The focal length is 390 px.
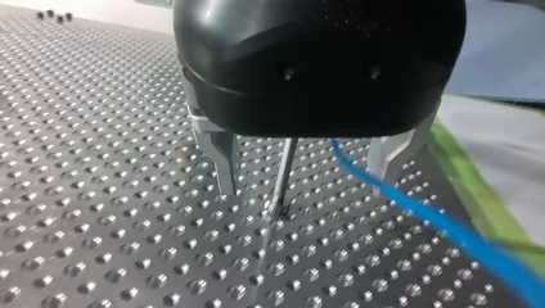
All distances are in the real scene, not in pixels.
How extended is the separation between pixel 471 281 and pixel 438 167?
161mm

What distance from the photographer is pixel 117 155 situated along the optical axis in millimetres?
292

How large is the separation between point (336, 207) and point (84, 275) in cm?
16.8

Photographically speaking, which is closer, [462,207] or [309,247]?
[309,247]

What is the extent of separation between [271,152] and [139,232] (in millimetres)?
149

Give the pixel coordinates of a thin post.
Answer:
(283, 173)

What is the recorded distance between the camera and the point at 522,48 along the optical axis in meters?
0.85

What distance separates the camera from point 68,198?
0.24 meters

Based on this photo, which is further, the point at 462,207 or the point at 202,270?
the point at 462,207

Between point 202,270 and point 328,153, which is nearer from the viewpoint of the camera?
point 202,270

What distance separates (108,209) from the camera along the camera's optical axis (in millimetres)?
236

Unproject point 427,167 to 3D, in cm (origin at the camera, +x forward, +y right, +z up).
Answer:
(37.5, 14.4, -0.1)

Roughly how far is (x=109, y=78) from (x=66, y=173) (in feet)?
0.65

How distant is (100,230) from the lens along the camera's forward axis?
220mm

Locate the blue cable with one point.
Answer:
[417, 212]

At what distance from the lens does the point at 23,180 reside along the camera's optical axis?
0.807ft

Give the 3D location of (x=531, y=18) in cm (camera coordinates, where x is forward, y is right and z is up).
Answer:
(97.6, 63.8, 37.0)

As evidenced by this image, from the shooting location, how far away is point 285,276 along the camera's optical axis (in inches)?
8.44

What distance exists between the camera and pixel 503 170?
0.41 meters
